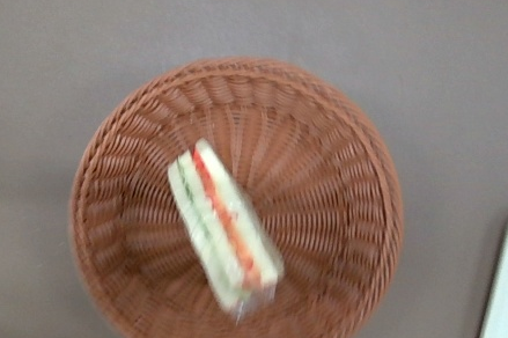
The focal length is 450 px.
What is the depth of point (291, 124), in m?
0.418
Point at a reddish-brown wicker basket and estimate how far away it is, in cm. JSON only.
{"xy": [301, 148], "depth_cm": 42.0}
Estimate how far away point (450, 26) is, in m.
0.405
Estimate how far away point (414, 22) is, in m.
0.405
